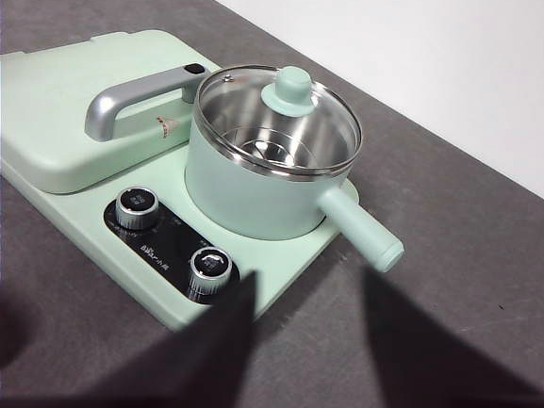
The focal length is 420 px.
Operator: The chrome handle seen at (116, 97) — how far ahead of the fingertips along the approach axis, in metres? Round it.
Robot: 0.26 metres
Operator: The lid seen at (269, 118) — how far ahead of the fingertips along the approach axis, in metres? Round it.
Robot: 0.28 metres
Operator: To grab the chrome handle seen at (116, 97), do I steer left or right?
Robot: left
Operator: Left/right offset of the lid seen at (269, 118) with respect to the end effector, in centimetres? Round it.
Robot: left by 4 centimetres
